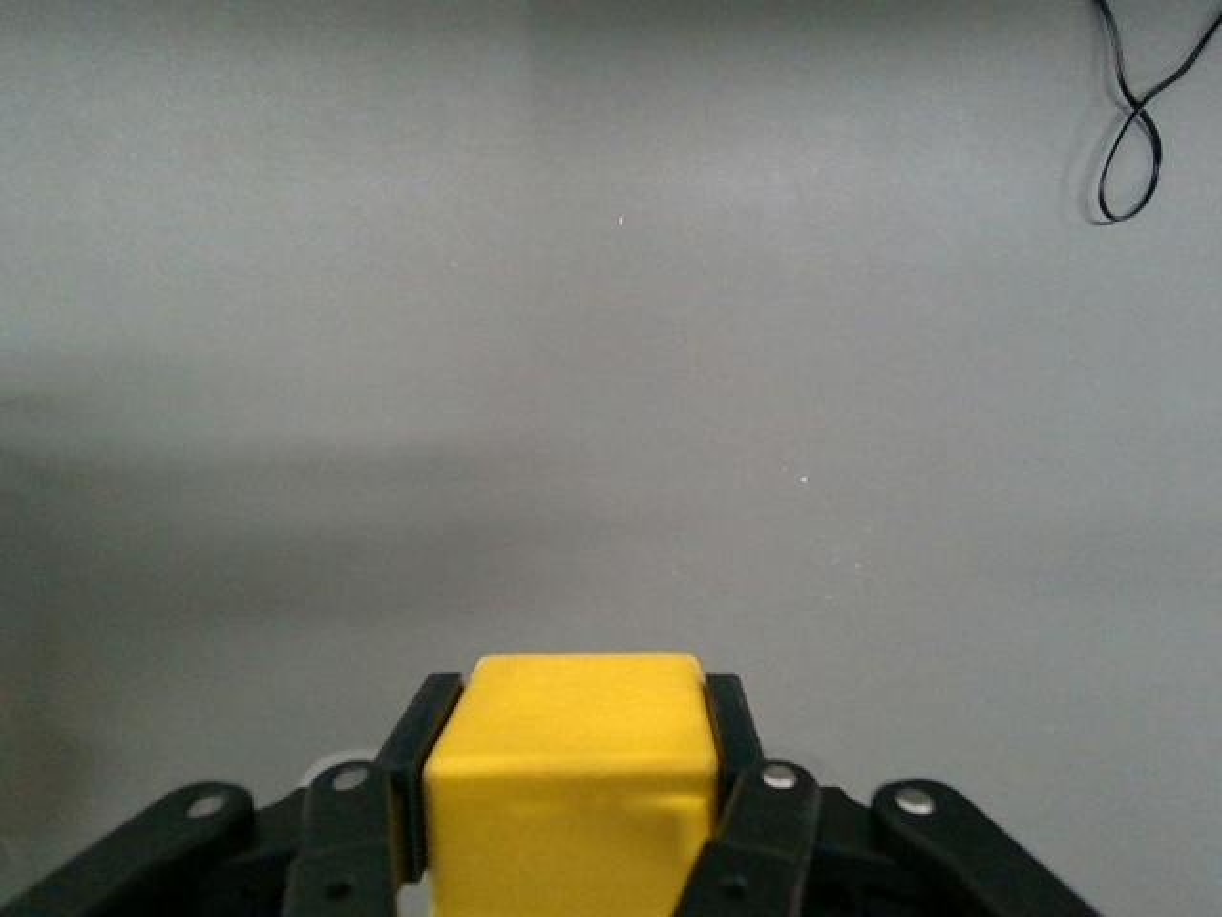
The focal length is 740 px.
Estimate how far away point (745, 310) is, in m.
0.530
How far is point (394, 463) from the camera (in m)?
0.567
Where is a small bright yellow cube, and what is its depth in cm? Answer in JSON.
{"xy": [569, 772], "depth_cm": 12.1}
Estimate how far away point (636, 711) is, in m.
0.139
